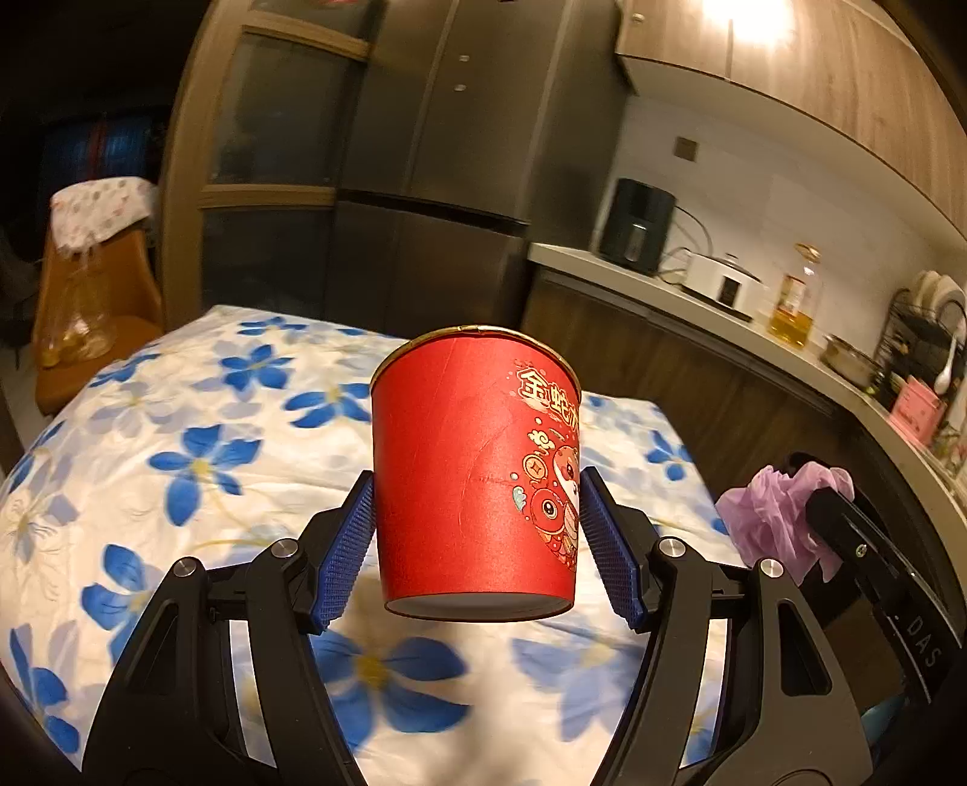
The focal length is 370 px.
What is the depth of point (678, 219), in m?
1.132
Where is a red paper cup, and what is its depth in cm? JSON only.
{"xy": [478, 478], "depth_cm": 8.6}
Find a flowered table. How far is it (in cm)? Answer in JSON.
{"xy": [182, 460], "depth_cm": 21.2}
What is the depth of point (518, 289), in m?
0.957
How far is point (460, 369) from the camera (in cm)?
10.9
